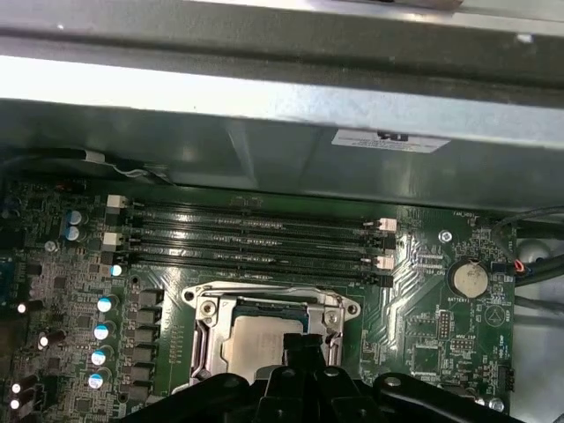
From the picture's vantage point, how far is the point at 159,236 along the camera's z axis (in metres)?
0.200

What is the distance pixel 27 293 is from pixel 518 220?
0.295 metres

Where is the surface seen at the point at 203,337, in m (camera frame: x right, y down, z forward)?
(-0.043, 0.068, 0.194)

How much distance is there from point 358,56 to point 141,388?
0.201 metres

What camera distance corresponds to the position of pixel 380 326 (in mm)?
201

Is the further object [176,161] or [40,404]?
[40,404]

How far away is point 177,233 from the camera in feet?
0.661

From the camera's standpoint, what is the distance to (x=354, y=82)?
5.7cm

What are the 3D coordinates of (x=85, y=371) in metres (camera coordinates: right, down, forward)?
(-0.110, 0.088, 0.196)

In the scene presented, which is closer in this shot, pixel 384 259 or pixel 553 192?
pixel 553 192

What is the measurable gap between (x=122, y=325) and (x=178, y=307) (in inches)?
1.30

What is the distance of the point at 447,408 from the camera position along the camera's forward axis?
9.4cm

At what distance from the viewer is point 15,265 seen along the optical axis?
19.9 cm

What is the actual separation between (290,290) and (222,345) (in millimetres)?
48

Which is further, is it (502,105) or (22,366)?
(22,366)

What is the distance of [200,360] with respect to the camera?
193 mm

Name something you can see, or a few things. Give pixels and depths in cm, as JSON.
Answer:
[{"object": "cpu cover", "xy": [269, 304], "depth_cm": 19.7}, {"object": "coin cell battery", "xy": [467, 278], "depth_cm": 19.9}]

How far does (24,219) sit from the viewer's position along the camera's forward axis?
201 millimetres
